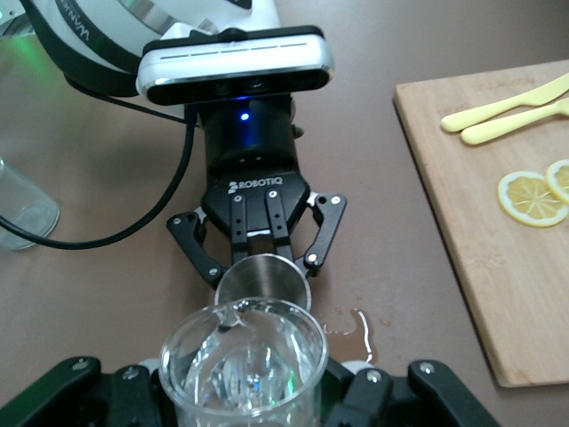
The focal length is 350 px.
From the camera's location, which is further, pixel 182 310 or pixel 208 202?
pixel 182 310

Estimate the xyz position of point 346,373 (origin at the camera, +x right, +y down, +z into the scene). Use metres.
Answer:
(0.020, 0.054, 0.117)

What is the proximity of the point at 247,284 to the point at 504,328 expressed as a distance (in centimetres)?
20.3

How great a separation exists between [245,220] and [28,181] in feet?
0.943

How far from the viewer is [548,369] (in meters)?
0.241

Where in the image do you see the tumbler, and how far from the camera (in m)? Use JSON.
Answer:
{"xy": [243, 360], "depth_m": 0.121}

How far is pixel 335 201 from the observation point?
245 millimetres

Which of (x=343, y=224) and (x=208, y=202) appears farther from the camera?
(x=343, y=224)

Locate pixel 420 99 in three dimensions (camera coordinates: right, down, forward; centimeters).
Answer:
(15.5, -13.5, 39.9)

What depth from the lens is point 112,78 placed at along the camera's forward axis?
0.284m

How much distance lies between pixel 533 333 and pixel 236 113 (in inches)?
10.74

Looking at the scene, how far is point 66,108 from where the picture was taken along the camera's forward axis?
50.5 cm

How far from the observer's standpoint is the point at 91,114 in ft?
1.607

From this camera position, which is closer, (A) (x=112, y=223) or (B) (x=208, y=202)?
(B) (x=208, y=202)

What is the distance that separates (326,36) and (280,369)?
520 mm

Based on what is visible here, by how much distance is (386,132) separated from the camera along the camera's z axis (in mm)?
401

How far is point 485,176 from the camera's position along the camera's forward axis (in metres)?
0.331

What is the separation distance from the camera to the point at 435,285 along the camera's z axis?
0.987 feet
